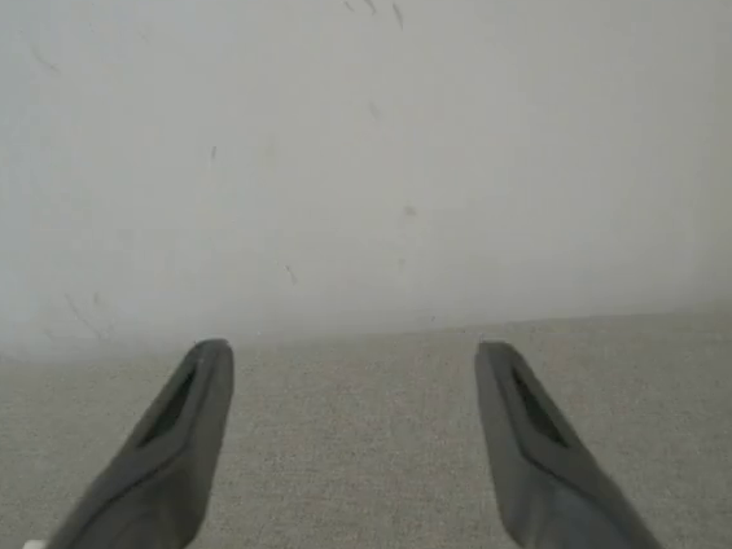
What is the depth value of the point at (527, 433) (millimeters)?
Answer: 85
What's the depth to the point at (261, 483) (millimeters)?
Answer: 363
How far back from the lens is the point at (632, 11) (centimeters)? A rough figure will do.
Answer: 40
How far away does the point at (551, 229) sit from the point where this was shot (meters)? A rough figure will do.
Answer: 0.49
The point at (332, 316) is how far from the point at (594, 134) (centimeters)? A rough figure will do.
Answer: 28
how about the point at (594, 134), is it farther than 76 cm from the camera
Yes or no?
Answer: no
